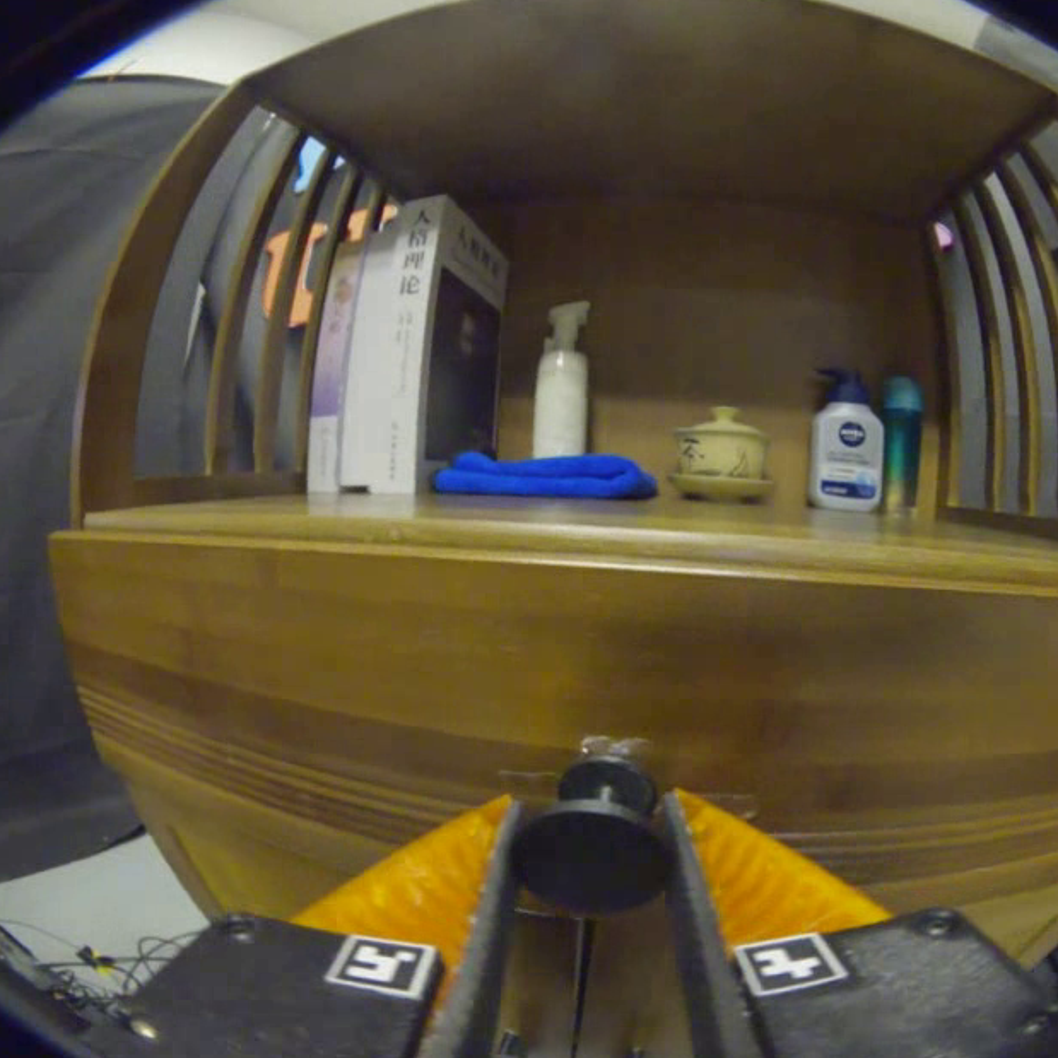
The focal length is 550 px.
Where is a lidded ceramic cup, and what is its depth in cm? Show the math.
Position in the image: (722, 453)
Endpoints: (677, 450), (766, 457)
Size in pixels = √((766 − 677)² + (457 − 450)²) = 89 px
Physical size ≈ 6.9 cm
Distance = focal length × physical size / size in pixels = 550 × 6.9 / 89 = 42.6 cm
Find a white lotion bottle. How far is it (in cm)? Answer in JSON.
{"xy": [846, 443], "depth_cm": 41.4}
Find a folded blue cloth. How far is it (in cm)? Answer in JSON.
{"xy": [549, 476], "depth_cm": 34.9}
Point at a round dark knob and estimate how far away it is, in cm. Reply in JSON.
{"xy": [593, 846], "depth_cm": 10.6}
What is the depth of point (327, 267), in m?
0.324
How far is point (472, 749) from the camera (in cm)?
15.1
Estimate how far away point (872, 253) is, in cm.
39.5
